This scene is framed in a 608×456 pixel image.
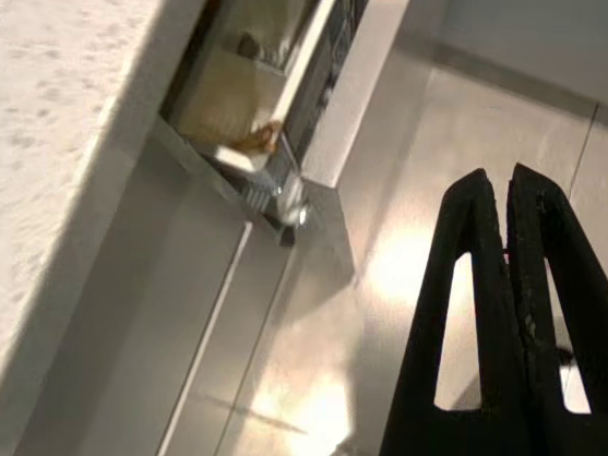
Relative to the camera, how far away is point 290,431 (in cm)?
109.4

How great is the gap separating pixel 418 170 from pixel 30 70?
87.5 cm

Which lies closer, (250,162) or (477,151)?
(250,162)

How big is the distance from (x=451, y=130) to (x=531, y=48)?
0.232 meters

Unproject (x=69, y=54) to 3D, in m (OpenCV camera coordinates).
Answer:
(-0.087, -0.066, 0.289)

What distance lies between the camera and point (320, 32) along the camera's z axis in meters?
0.548

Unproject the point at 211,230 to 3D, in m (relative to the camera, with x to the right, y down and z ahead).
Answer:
(-0.077, 0.002, 0.640)

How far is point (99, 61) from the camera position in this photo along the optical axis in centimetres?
28.5

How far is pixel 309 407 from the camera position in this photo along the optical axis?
109.5 cm

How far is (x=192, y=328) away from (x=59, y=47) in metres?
0.412

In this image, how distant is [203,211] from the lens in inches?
23.75

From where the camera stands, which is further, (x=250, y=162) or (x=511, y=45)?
(x=511, y=45)

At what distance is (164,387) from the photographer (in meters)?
0.634

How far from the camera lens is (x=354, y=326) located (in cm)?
110.3

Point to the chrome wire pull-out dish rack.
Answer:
(328, 14)

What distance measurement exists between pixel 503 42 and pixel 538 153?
0.242 metres

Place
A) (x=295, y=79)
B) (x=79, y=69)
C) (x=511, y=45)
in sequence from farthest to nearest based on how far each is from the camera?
1. (x=511, y=45)
2. (x=295, y=79)
3. (x=79, y=69)

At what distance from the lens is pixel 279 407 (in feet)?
3.601
